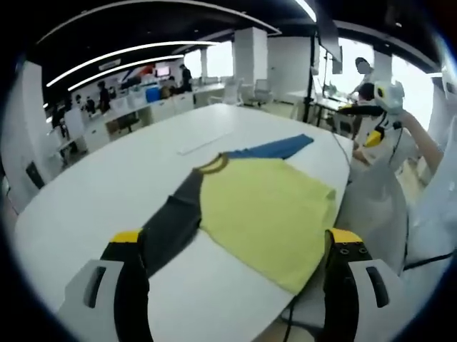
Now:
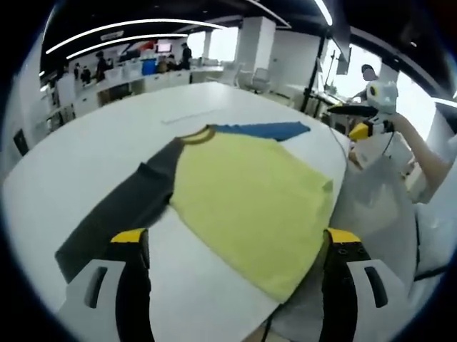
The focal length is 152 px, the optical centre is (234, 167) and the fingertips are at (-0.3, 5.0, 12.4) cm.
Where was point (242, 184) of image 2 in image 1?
[257, 204]
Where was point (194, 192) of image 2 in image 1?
[219, 215]
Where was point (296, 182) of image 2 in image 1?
[303, 196]
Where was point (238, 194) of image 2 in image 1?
[255, 212]
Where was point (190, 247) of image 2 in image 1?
[221, 259]
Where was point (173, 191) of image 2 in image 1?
[201, 217]
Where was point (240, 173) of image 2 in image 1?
[255, 195]
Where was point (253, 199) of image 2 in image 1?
[267, 215]
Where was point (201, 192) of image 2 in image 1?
[225, 215]
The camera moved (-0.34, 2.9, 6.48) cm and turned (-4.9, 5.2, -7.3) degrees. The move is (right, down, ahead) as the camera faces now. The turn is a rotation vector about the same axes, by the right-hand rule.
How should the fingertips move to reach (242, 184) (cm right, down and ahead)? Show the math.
Match in image 1: (257, 204)
Lens distortion: small
With the camera's turn undone = (257, 204) rotated by (4.9, -5.2, 7.3) degrees = (239, 192)
Disparity in y = 192 - 184 = 8 px, too small to triangulate
Estimated depth ≈ 31.2 cm
Right of the camera = (x - centre x) · depth / focal length = (242 - 234) · 31.2 / 152 = 1.6 cm
Down from the camera = (y - centre y) · depth / focal length = (184 - 167) · 31.2 / 152 = 3.5 cm
Offset = (right, down, depth) - fingertips = (1.6, 3.5, 31.2) - (-0.3, 5.0, 12.4) = (1.9, -1.5, 18.8) cm
Between the fingers? no
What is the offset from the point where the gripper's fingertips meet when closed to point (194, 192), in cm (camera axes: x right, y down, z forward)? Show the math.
Match in image 1: (219, 215)
Lens distortion: small
With the camera's turn undone = (219, 215) rotated by (4.9, -5.2, 7.3) degrees = (200, 199)
Disparity in y = 199 - 192 = 7 px, too small to triangulate
Estimated depth ≈ 27.7 cm
Right of the camera ≈ -7.6 cm
Down from the camera ≈ 4.6 cm
Offset = (right, down, depth) - fingertips = (-7.6, 4.6, 27.7) - (-0.3, 5.0, 12.4) = (-7.3, -0.4, 15.3) cm
Between the fingers? no
